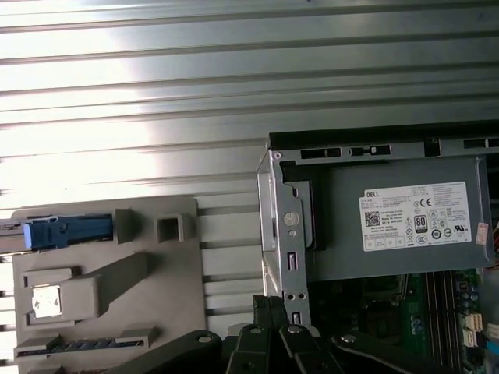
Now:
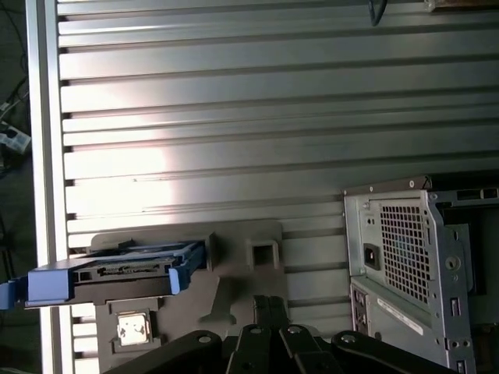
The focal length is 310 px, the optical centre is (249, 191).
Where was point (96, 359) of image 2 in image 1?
[14, 331]
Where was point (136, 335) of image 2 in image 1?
[49, 307]
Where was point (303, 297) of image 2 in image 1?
[218, 272]
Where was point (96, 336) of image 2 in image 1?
[14, 309]
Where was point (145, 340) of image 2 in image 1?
[59, 312]
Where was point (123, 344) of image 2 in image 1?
[37, 316]
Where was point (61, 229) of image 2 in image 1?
out of view
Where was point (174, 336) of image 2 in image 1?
hidden
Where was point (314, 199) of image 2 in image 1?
[230, 177]
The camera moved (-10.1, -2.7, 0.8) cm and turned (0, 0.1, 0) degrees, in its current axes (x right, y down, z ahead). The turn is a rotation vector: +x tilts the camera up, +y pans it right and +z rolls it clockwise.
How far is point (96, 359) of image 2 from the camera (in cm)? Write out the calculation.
In image 1: (14, 331)
Lens distortion: small
Without the rotation = (14, 331) rotated by (0, -0.1, 0) degrees = (13, 331)
Shift in x = 13 - 96 = -83 px
Pixels from centre = 13 - 249 = -236 px
Depth = (focal length * move right - pixels from centre * move ahead) / shift = (310 * (-10.1) - (-236) * 0.8) / (-83) = (-3131 - (-188.8)) / (-83) = -2942.2 / (-83) = 35.4 cm
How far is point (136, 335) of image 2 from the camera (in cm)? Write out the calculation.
In image 1: (49, 307)
Lens distortion: small
Without the rotation = (49, 307) rotated by (0, -0.1, 0) degrees = (48, 307)
Shift in x = 48 - 136 = -88 px
Pixels from centre = 48 - 249 = -201 px
Depth = (focal length * move right - pixels from centre * move ahead) / shift = (310 * (-10.1) - (-201) * 0.8) / (-88) = (-3131 - (-160.8)) / (-88) = -2970.2 / (-88) = 33.8 cm
